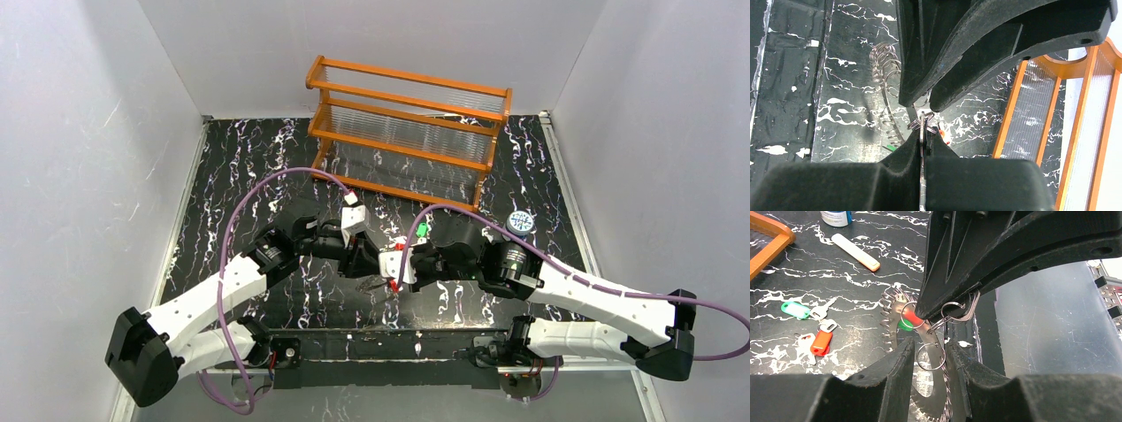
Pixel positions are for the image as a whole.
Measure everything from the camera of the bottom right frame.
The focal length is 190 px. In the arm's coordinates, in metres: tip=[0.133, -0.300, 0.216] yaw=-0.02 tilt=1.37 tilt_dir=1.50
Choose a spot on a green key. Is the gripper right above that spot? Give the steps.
Green key: at (903, 326)
Going straight down, the gripper lands at: (899, 382)
Offset right in the picture ≈ -0.001 m
Offset up in the picture ≈ 0.103 m
Picture right, in the arm's axes = (cos(yaw), sin(yaw)) = (cos(-0.02), sin(-0.02)) = (1.000, -0.020)
Picture up, in the arm's axes = (-sin(yaw), cos(yaw)) = (0.020, 1.000)
Move = offset right · picture right + offset up · picture up = -0.001 · (1.000, -0.020) + 0.103 · (0.020, 1.000) = (0.001, 0.103) m
Target = tip + move = (0.133, -0.300) + (0.001, 0.103) = (0.134, -0.197) m
Length of the move = √(0.001² + 0.103²) = 0.103 m
Lined up (within 0.02 m)? 0.103 ≥ 0.02, so no
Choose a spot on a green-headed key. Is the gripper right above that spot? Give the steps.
Green-headed key: at (795, 308)
Going straight down, the gripper lands at: (899, 382)
Offset right in the picture ≈ -0.190 m
Offset up in the picture ≈ 0.110 m
Picture right, in the arm's axes = (cos(yaw), sin(yaw)) = (cos(-0.02), sin(-0.02)) = (1.000, -0.020)
Picture up, in the arm's axes = (-sin(yaw), cos(yaw)) = (0.020, 1.000)
Move = offset right · picture right + offset up · picture up = -0.190 · (1.000, -0.020) + 0.110 · (0.020, 1.000) = (-0.188, 0.114) m
Target = tip + move = (0.133, -0.300) + (-0.188, 0.114) = (-0.055, -0.186) m
Length of the move = √((-0.188)² + 0.114²) = 0.220 m
Lined up (within 0.02 m)? 0.220 ≥ 0.02, so no
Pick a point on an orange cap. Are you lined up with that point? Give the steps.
Orange cap: at (857, 252)
Going straight down, the gripper lands at: (899, 382)
Offset right in the picture ≈ -0.113 m
Offset up in the picture ≈ 0.253 m
Picture right, in the arm's axes = (cos(yaw), sin(yaw)) = (cos(-0.02), sin(-0.02)) = (1.000, -0.020)
Picture up, in the arm's axes = (-sin(yaw), cos(yaw)) = (0.020, 1.000)
Move = offset right · picture right + offset up · picture up = -0.113 · (1.000, -0.020) + 0.253 · (0.020, 1.000) = (-0.108, 0.255) m
Target = tip + move = (0.133, -0.300) + (-0.108, 0.255) = (0.025, -0.045) m
Length of the move = √((-0.108)² + 0.255²) = 0.277 m
Lined up (within 0.02 m)? 0.277 ≥ 0.02, so no
